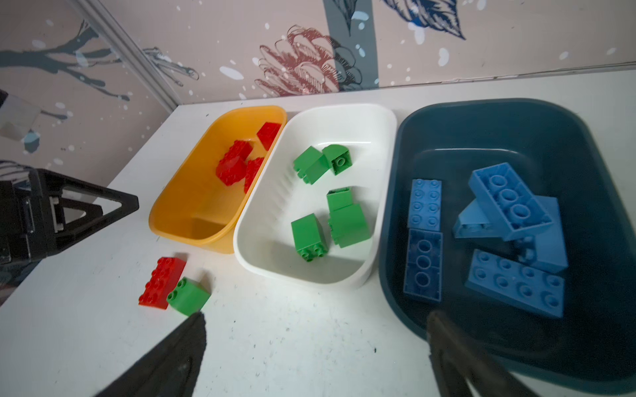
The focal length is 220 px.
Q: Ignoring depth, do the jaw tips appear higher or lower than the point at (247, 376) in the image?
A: Higher.
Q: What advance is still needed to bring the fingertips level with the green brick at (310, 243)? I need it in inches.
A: 5.7
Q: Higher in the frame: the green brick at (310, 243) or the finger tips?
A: The green brick at (310, 243).
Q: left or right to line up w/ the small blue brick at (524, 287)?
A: right
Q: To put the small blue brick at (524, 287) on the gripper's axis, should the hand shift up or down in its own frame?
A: down
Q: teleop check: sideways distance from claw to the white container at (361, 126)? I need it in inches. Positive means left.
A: -2.8
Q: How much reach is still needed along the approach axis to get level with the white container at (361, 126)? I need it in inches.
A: 11.1
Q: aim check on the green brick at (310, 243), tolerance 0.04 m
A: No.
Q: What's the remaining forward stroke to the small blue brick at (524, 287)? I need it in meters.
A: 0.071
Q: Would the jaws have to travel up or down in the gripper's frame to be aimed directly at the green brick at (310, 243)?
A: down
